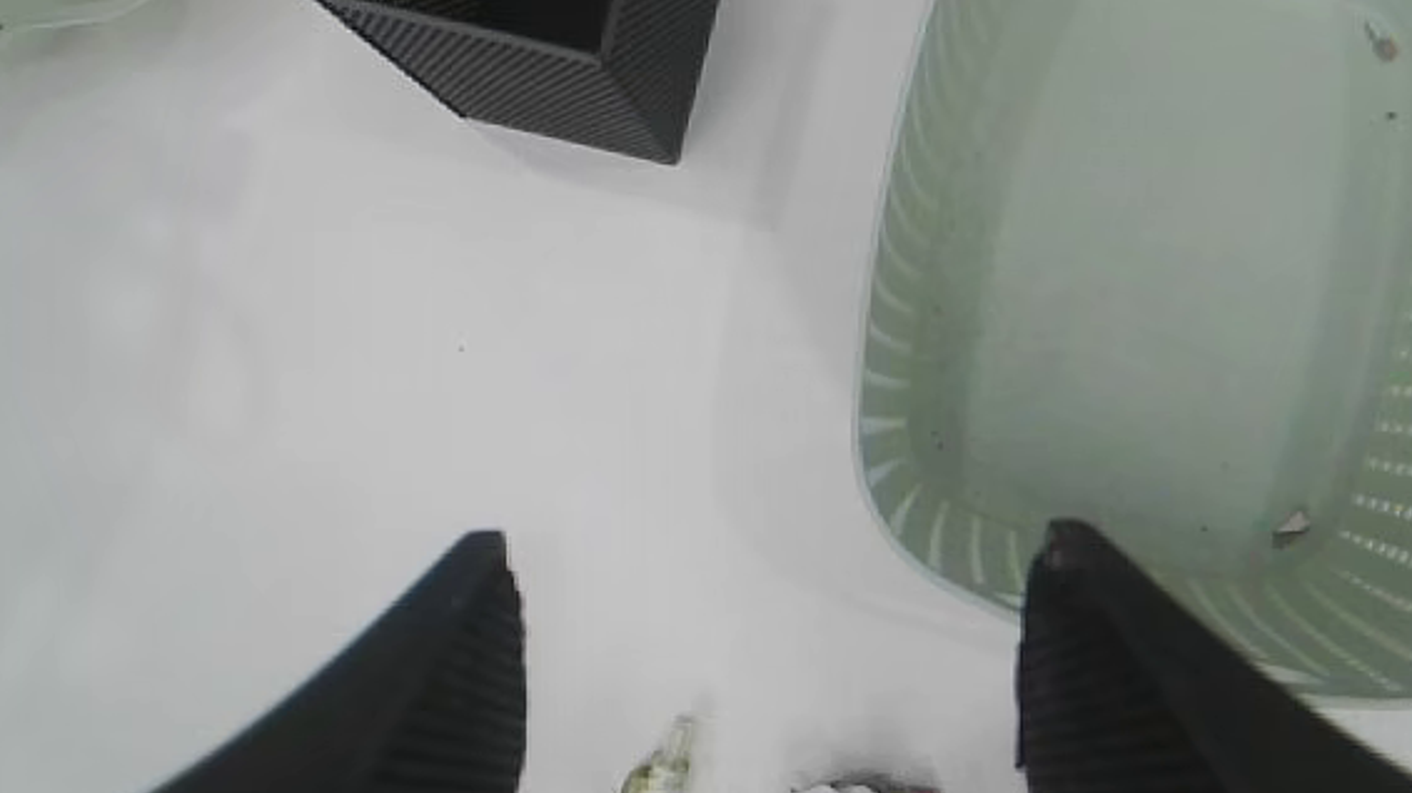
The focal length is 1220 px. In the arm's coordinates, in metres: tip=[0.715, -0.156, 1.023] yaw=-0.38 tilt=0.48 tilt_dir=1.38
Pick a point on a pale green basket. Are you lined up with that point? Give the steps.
Pale green basket: pixel (1223, 275)
Spot straight below the gripper: (828, 422)
Error right in the picture ≈ 0.113 m
Error up in the picture ≈ 0.042 m
Picture right, in the arm's axes = (cos(yaw), sin(yaw)) = (cos(-0.38), sin(-0.38)) = (0.929, -0.371)
Picture up, in the arm's axes = (-sin(yaw), cos(yaw)) = (0.371, 0.929)
Move = error right × picture right + error up × picture up = 0.113 × (0.929, -0.371) + 0.042 × (0.371, 0.929) = (0.121, -0.003) m
New position = tip + move = (0.715, -0.156) + (0.121, -0.003) = (0.836, -0.159) m
Distance to move = √(0.121² + (-0.003)²) = 0.121 m
Lined up (within 0.02 m)? 0.121 ≥ 0.02, so no
